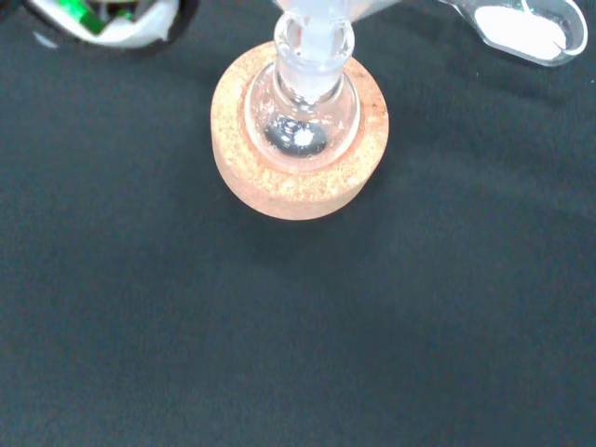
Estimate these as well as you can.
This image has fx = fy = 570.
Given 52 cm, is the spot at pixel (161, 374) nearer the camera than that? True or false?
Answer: True
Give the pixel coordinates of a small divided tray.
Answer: This image doesn't seem to have a small divided tray in it.
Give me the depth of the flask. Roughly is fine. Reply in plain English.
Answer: Roughly 23 cm.
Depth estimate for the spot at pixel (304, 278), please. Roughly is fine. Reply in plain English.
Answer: Somewhere near 26 cm.
